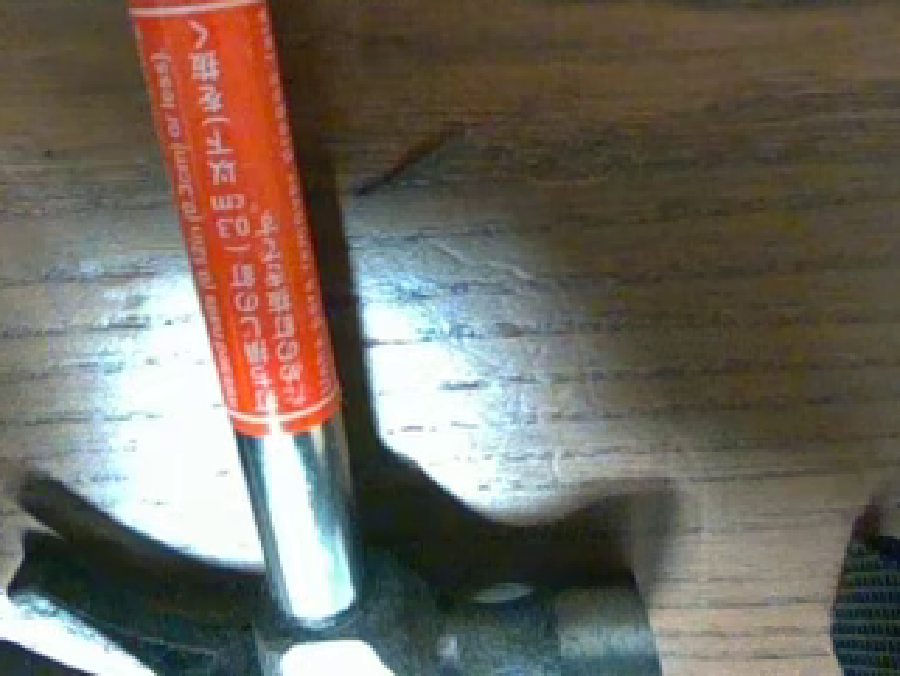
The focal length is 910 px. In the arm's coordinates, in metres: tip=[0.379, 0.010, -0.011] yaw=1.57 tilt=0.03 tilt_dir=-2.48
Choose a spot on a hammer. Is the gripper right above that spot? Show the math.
Hammer: at (365, 666)
Spot straight below the gripper: (396, 613)
Error right in the image: about -0.002 m
Error up in the image: about 0.003 m
Image right, in the arm's axes = (cos(yaw), sin(yaw)) = (cos(1.57), sin(1.57)) = (0.001, 1.000)
Image up, in the arm's axes = (-sin(yaw), cos(yaw)) = (-1.000, 0.001)
Move = error right * image right + error up * image up = -0.002 * (0.001, 1.000) + 0.003 * (-1.000, 0.001) = (-0.003, -0.002) m
Target = tip + move = (0.379, 0.010) + (-0.003, -0.002) = (0.376, 0.008) m
Distance to move = sqrt((-0.003)^2 + (-0.002)^2) = 0.004 m
Lined up (within 0.02 m)? 0.004 < 0.02, so yes
